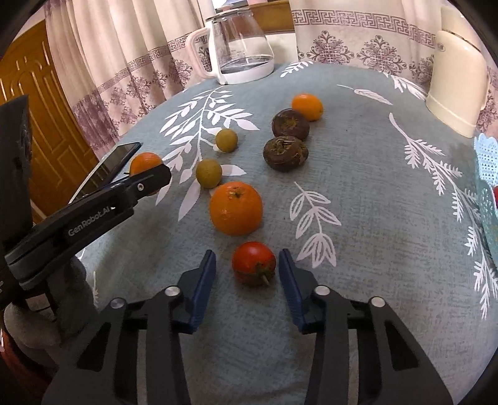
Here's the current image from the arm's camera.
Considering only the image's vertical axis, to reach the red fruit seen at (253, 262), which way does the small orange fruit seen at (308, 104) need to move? down
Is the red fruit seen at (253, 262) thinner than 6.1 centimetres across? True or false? true
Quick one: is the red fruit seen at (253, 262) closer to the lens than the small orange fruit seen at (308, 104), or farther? closer
